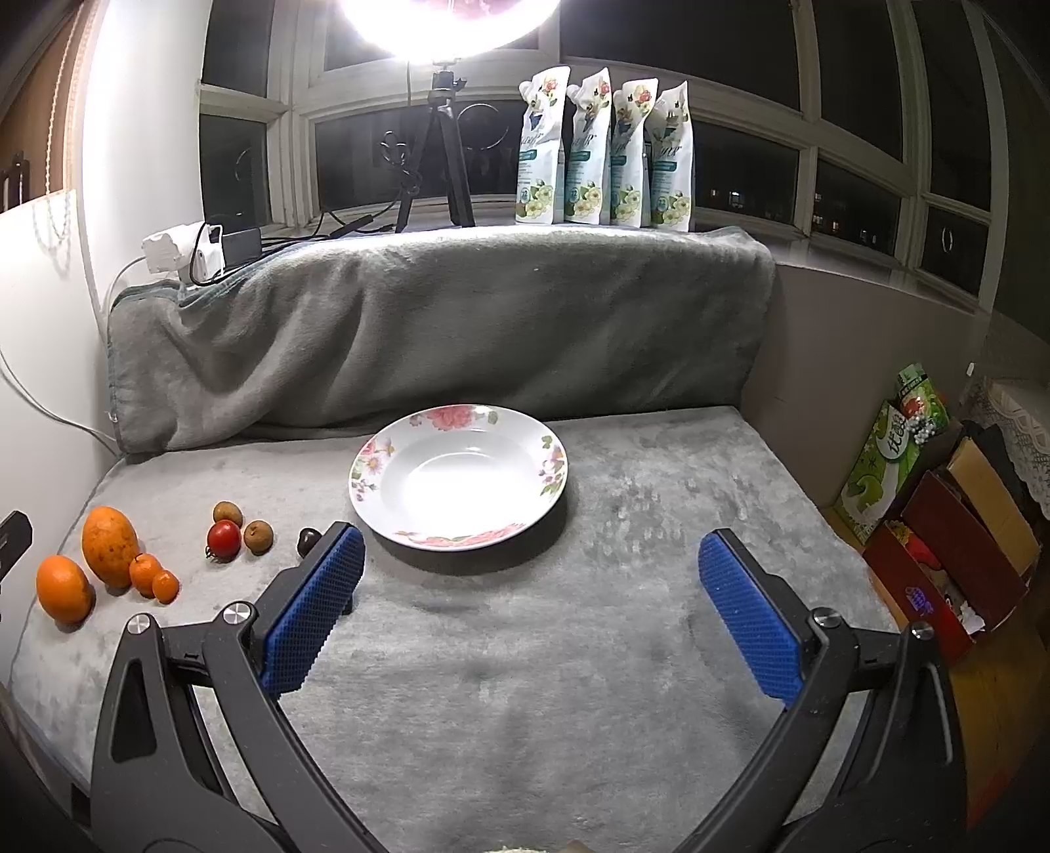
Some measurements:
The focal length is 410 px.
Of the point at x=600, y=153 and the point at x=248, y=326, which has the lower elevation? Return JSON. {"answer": "point at x=248, y=326"}
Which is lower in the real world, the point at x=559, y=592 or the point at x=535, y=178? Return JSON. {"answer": "point at x=559, y=592"}
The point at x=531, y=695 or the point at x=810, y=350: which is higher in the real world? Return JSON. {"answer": "point at x=810, y=350"}
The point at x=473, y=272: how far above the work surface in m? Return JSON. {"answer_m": 0.159}
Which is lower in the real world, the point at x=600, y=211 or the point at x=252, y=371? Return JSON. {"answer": "point at x=252, y=371"}
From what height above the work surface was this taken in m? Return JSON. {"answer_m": 0.235}
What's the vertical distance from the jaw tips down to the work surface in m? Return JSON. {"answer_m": 0.136}
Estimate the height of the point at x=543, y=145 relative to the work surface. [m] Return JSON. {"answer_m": 0.294}
